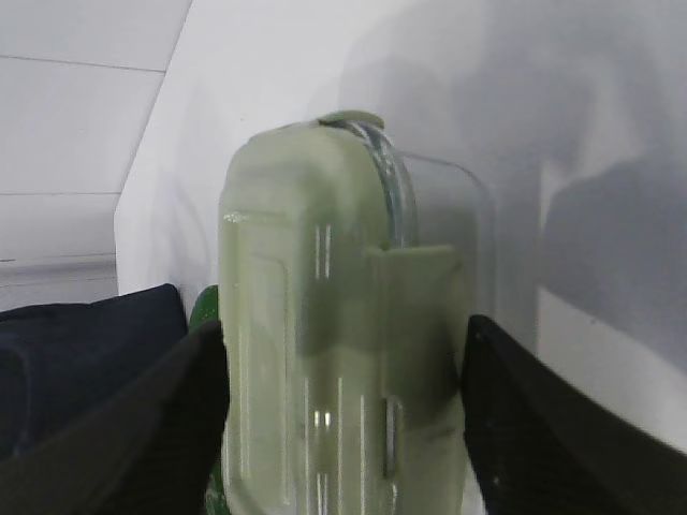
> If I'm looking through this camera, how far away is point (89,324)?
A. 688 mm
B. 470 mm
B
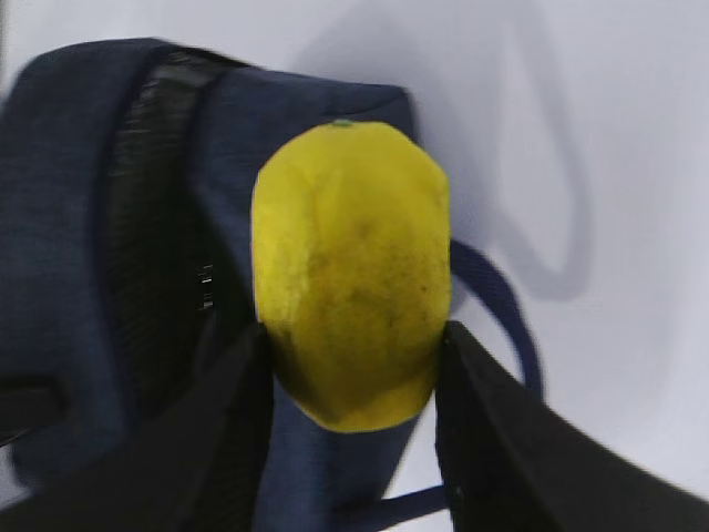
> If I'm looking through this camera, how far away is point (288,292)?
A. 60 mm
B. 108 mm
B
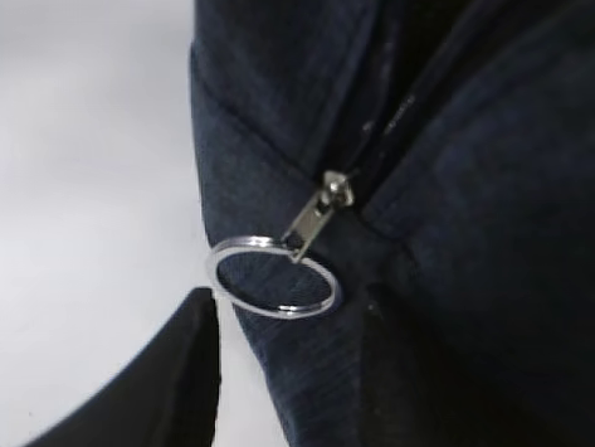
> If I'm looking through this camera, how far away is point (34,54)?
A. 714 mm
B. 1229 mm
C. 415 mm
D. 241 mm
D
